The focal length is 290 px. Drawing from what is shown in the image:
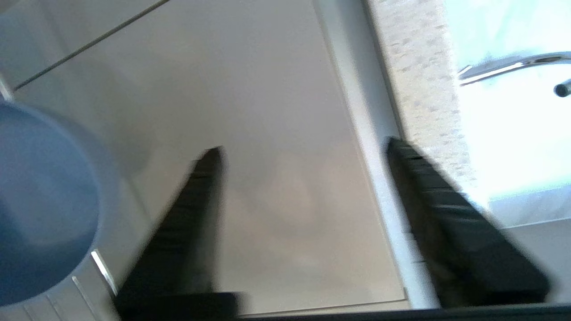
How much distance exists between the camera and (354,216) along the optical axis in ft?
0.858

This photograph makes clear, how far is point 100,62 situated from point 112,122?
5.6cm

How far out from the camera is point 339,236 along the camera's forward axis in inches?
10.68

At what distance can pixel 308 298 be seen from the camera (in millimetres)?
302

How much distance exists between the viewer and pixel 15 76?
11.58 inches

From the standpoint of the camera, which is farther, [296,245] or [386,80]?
[296,245]

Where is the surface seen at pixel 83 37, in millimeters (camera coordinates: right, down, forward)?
(-182, -116, 264)

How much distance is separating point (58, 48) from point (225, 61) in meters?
0.168

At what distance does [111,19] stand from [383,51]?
0.230 meters

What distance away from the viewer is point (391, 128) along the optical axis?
215 millimetres

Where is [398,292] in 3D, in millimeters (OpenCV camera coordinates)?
(110, 122, 276)

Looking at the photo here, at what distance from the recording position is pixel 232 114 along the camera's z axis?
0.255 meters

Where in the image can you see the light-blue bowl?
(40, 205)

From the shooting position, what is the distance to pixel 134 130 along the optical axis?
284 mm

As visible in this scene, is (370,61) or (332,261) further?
(332,261)

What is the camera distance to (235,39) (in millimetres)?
234

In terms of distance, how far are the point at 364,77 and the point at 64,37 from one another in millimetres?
272

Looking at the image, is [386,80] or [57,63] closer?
[386,80]
